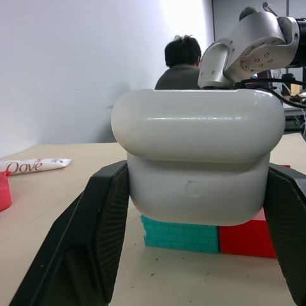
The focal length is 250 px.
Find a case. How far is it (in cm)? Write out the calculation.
Position in the image: (196, 159)
Opposite edges: (127, 157), (269, 157)
Size in pixels = 269 - 127 = 142 px
Actual size: about 4.9 cm
Distance from the camera = focal length * actual size / size in pixels = 250 * 4.9 / 142 = 8.6 cm
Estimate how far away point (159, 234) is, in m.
0.260
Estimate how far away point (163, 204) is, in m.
0.088
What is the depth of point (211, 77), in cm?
30.8
